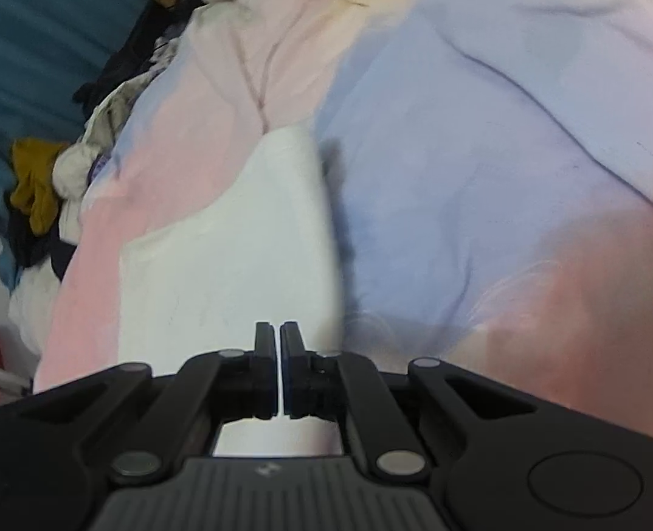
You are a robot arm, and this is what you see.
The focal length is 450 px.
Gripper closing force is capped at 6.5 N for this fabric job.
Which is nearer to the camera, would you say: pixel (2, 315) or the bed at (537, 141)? The bed at (537, 141) is nearer.
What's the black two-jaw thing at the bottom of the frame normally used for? It's a gripper, used for grasping and holding objects.
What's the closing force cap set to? 6.5 N
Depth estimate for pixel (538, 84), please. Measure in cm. I'd say 19.1 centimetres.
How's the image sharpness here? A bit soft and grainy
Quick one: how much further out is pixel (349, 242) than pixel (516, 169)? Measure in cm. Just about 6.6 centimetres.
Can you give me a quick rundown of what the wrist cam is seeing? A black two-finger gripper is at the bottom of the frame, over a surface covered in pastel pink, blue and peach fabric. A plain white piece of cloth lies just ahead of the fingertips. A pile of clothes or fabric, including a mustard yellow piece, sits at the upper left.
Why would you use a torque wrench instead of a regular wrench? It lets you tighten a fastener to a specific torque so you don't over- or under-tighten it.
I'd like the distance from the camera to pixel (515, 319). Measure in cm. Approximately 17.6 centimetres.
